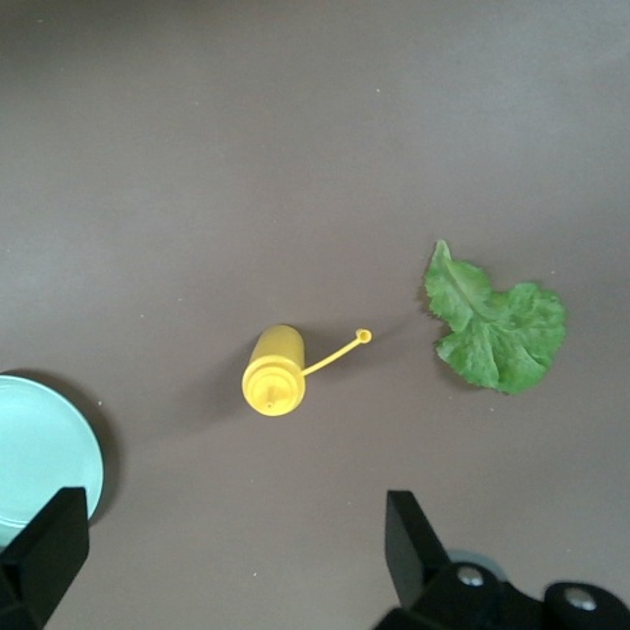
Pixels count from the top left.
1. Suppose a sheet of paper hides the photo's left half. Would most of the leaf be hidden?
no
2. Which of the gripper's sides, left or right, faces away from the leaf from the wrist camera's view?
left
